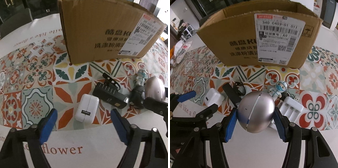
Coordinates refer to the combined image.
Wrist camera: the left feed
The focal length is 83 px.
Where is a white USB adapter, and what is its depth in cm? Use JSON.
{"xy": [87, 109], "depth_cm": 11.9}
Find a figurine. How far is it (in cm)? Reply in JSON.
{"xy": [141, 77], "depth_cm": 16.9}
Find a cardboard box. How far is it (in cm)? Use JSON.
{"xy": [98, 30], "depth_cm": 10.9}
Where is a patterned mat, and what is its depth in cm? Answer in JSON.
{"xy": [30, 80], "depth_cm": 18.3}
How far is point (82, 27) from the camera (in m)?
0.10
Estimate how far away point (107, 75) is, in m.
0.17
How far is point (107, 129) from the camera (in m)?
0.15
